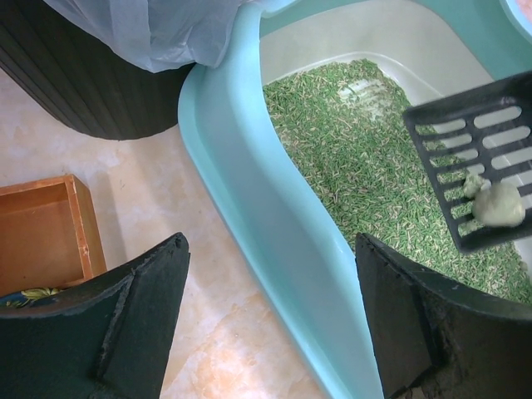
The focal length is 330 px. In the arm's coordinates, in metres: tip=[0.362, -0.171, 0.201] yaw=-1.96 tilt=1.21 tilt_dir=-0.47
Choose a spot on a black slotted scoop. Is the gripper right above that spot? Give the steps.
Black slotted scoop: pixel (477, 112)
Where the gripper would land: (248, 266)
Gap right in the picture ≈ 0.141 m
Gap up in the picture ≈ 0.096 m
Picture right, in the arm's axes = (cos(yaw), sin(yaw)) = (cos(-1.96), sin(-1.96)) = (-0.379, -0.925)
Picture up, in the arm's axes = (-sin(yaw), cos(yaw)) = (0.925, -0.379)
Move = gap right × picture right + gap up × picture up = 0.141 × (-0.379, -0.925) + 0.096 × (0.925, -0.379) = (0.035, -0.167) m
New position = tip + move = (0.362, -0.171) + (0.035, -0.167) = (0.397, -0.338) m
Length of the move = √(0.035² + (-0.167)²) = 0.171 m
Lined up (within 0.02 m)? 0.171 ≥ 0.02, so no
